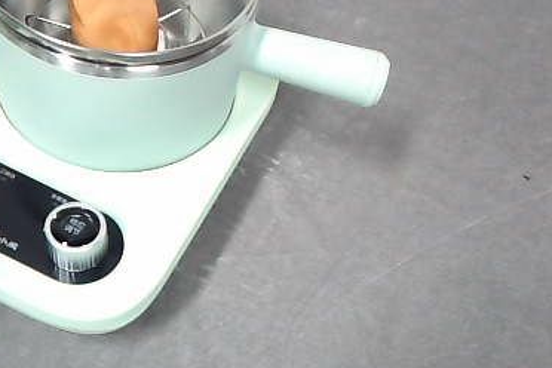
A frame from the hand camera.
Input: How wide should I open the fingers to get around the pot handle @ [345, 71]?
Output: About 2.9 centimetres
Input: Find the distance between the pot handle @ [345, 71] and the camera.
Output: About 38.1 centimetres
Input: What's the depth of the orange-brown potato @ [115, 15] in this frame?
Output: About 36.4 centimetres
